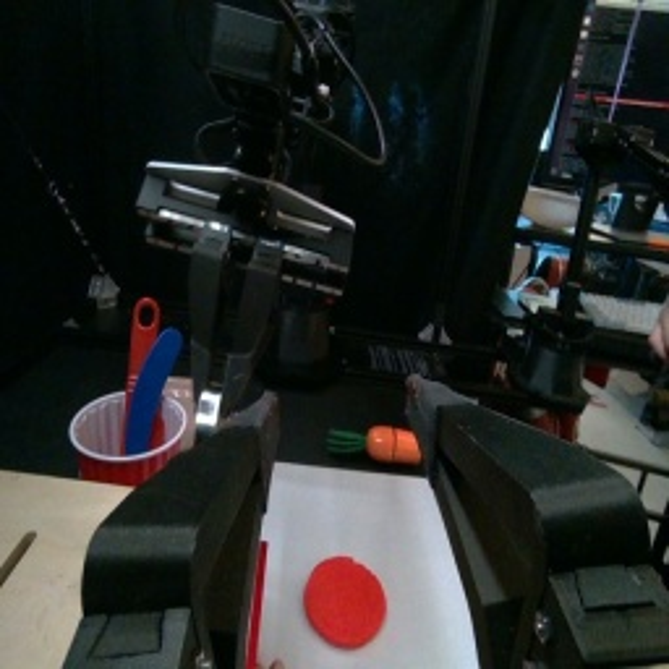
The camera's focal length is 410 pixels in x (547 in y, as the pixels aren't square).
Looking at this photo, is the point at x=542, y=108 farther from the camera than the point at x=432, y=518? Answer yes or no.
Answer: Yes.
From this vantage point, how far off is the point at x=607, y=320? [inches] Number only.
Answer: 35.2
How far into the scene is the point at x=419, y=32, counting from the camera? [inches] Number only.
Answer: 30.3
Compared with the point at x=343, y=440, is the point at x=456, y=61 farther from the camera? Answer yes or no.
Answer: Yes.
